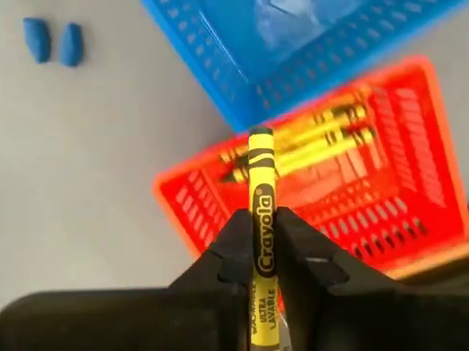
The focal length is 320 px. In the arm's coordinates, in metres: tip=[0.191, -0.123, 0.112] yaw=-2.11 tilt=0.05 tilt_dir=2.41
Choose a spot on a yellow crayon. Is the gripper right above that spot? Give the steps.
Yellow crayon: at (260, 214)
Where the gripper would land: (248, 131)
Error right in the image ≈ -0.001 m
Error up in the image ≈ 0.009 m, after correcting for the viewing angle (in raw pixels, the point is below the landing spot)
Image right, in the arm's axes = (cos(yaw), sin(yaw)) = (cos(-2.11), sin(-2.11)) = (-0.513, -0.858)
Image up, in the arm's axes = (-sin(yaw), cos(yaw)) = (0.858, -0.513)
Move = error right × image right + error up × image up = -0.001 × (-0.513, -0.858) + 0.009 × (0.858, -0.513) = (0.008, -0.004) m
Target = tip + move = (0.191, -0.123) + (0.008, -0.004) = (0.199, -0.127) m
Length of the move = √(0.008² + (-0.004)²) = 0.009 m
Lined up (within 0.02 m)? 0.009 < 0.02, so yes
